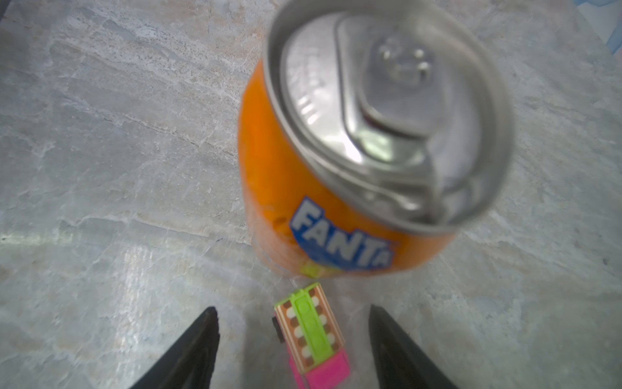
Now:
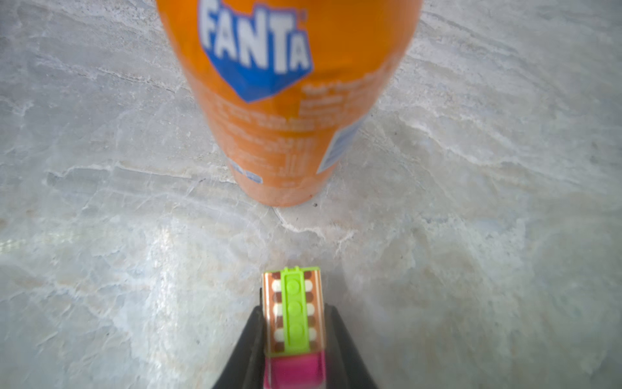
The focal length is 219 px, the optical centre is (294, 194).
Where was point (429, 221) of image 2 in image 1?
[434, 297]
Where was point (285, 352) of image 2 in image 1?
moved
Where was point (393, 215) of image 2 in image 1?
[401, 288]
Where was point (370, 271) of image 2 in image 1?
hidden
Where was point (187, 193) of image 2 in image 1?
[203, 253]
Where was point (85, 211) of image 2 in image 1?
[96, 266]
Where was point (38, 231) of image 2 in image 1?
[42, 285]
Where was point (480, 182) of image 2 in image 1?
[480, 260]
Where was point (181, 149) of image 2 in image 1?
[201, 206]
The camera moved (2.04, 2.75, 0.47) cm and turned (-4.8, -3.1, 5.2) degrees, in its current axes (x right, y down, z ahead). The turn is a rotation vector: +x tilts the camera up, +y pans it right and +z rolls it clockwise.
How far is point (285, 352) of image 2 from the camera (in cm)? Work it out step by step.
Same point in image 1: it moved, so can't triangulate
Estimated depth ≈ 9.0 cm
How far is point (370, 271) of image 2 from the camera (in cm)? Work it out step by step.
Same point in image 1: hidden, so can't triangulate
Estimated depth ≈ 13.2 cm
